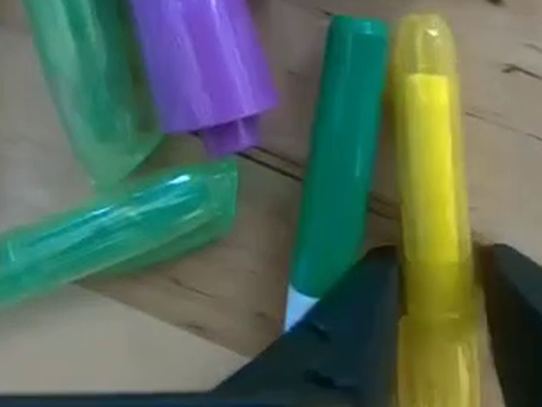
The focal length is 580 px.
Query: Looking at this photo, what's the depth of pixel 491,63? Answer in a sentence.
Result: The depth of pixel 491,63 is 88 millimetres.
Query: What is the depth value of the slim yellow highlighter seen at 430,205? Answer in a sentence.
Result: In camera coordinates, the slim yellow highlighter seen at 430,205 has a depth of 87 millimetres.
Query: I'd like the distance from the camera to the green marker seen at 342,169. Answer in a sentence.
Result: The green marker seen at 342,169 has a depth from the camera of 86 millimetres.
Query: Looking at this photo, what's the depth of the translucent green highlighter seen at 23,262? Answer in a sentence.
Result: Seen from the camera, the translucent green highlighter seen at 23,262 lies at a depth of 98 millimetres.
Query: Range to pixel 2,189? Answer in a sentence.
Result: In camera coordinates, pixel 2,189 has a depth of 103 millimetres.
Query: Quick one: depth of pixel 271,185? Answer in a sentence.
Result: Pixel 271,185 sits 98 millimetres from the camera.
